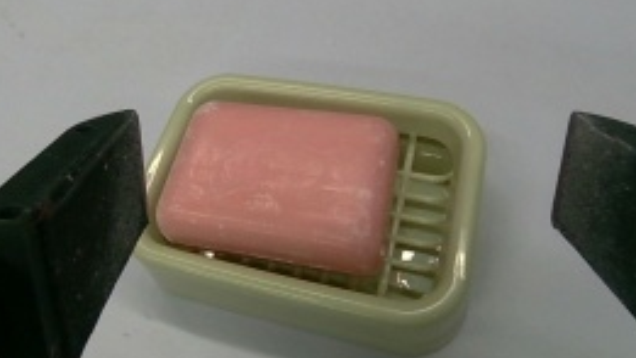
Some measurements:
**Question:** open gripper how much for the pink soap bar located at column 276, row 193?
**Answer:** about 2.1 in

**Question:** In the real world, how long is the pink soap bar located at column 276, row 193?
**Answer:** about 2.9 in

